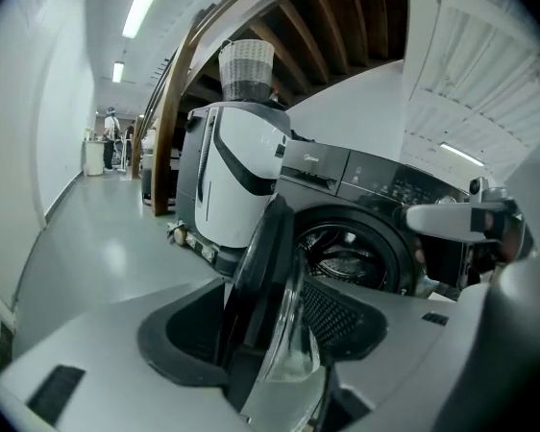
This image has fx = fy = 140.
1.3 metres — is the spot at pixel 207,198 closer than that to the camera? yes
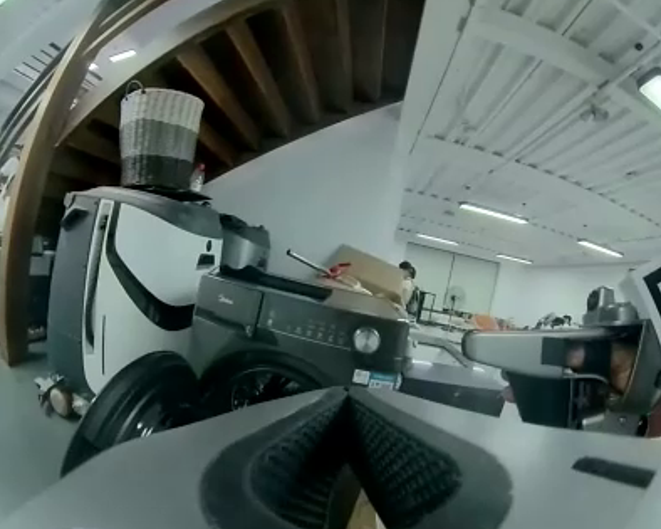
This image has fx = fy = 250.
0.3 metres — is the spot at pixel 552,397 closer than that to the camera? yes
